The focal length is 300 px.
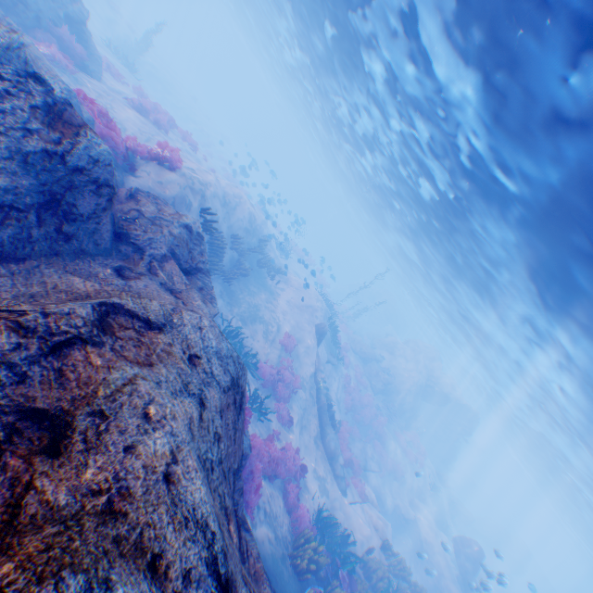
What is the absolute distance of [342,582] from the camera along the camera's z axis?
974 cm

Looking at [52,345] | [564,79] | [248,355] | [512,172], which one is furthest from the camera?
[248,355]

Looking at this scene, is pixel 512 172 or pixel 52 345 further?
pixel 512 172

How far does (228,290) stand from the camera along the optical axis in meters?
16.2

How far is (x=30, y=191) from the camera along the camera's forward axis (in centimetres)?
424

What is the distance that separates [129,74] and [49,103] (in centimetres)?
2743

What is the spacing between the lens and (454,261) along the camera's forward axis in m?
21.0

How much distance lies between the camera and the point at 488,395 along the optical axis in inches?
1594

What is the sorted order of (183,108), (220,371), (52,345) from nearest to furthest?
(52,345) < (220,371) < (183,108)

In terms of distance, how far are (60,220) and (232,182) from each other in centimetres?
3137

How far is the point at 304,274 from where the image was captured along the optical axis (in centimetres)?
3509

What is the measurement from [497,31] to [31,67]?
417 inches

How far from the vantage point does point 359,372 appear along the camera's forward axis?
2788 cm

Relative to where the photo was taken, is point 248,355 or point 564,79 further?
point 248,355

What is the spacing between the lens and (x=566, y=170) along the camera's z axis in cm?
808

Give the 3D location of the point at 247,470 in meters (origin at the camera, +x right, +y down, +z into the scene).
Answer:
(-1.30, 4.64, 7.93)

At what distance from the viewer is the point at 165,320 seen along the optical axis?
394 centimetres

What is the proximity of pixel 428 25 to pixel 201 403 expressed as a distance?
1297 centimetres

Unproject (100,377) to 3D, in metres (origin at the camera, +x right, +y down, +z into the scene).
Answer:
(-1.78, 0.74, 2.69)

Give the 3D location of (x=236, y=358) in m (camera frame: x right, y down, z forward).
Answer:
(-0.95, 0.98, 4.70)

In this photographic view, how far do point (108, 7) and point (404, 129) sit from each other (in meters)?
37.2

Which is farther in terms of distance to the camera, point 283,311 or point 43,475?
point 283,311

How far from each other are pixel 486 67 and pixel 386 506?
26767mm
